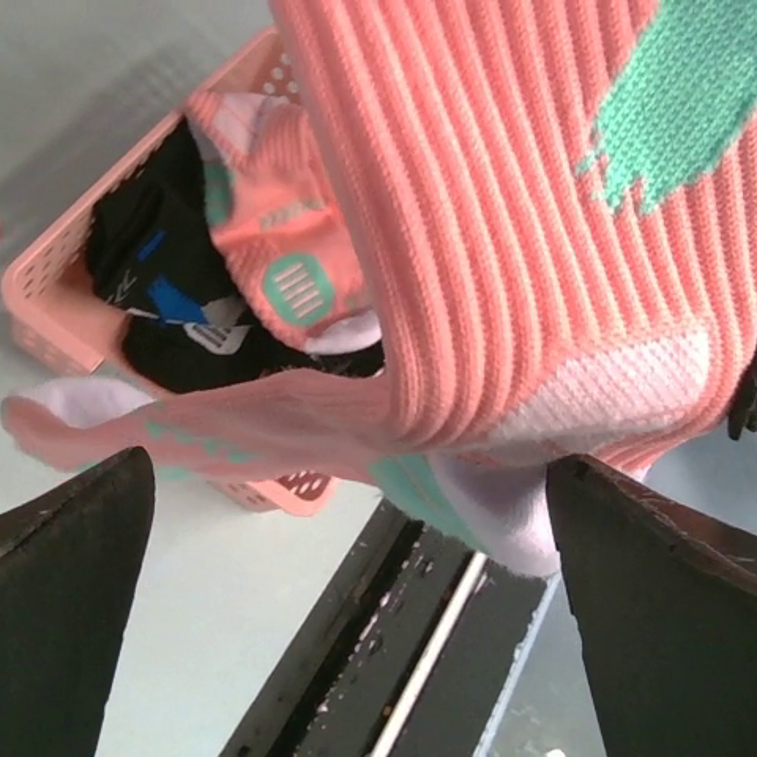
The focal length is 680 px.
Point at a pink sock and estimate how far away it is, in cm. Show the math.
Location: (279, 232)
Opposite edges: (230, 94), (322, 352)
Size in pixels = sqrt((322 - 230)**2 + (352 - 94)**2) = 274 px
Actual size ~ 17.1 cm
Depth = focal length * actual size / size in pixels = 680 * 17.1 / 274 = 42.4 cm
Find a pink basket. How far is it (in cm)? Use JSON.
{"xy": [74, 347], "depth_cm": 34.6}
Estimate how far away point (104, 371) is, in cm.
35.5
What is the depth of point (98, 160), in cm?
47.6
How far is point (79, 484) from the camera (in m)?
0.12
